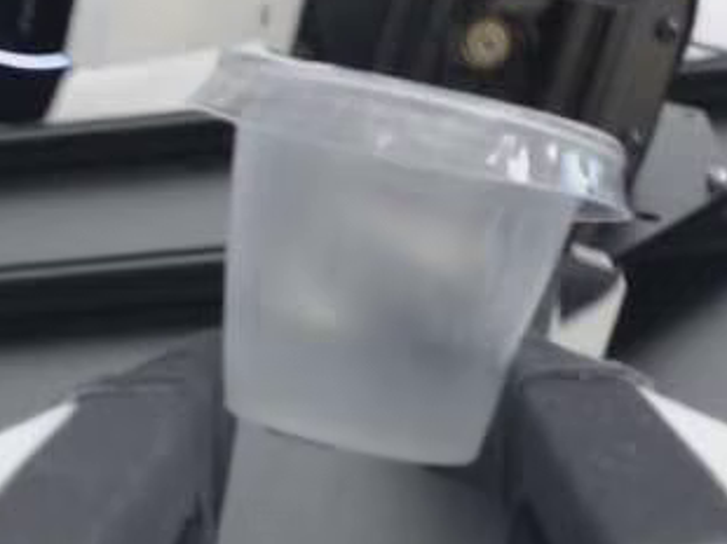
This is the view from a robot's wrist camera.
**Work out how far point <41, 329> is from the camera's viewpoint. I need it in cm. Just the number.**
61.6

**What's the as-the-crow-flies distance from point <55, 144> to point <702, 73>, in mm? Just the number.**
334

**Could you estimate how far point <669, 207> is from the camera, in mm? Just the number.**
584

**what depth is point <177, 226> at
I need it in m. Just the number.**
0.692

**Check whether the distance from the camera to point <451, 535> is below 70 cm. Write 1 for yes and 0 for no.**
1

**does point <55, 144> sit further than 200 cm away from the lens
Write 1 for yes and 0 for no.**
0

